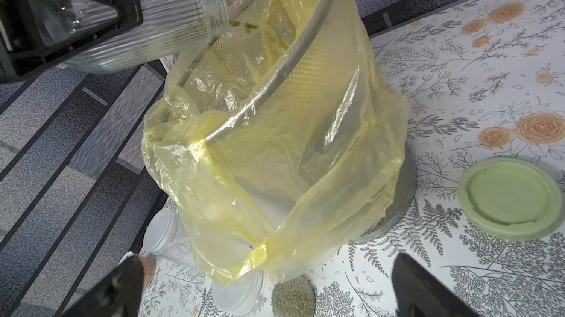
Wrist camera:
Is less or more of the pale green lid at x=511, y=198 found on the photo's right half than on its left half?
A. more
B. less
A.

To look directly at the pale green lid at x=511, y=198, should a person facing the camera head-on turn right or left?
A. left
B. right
A.

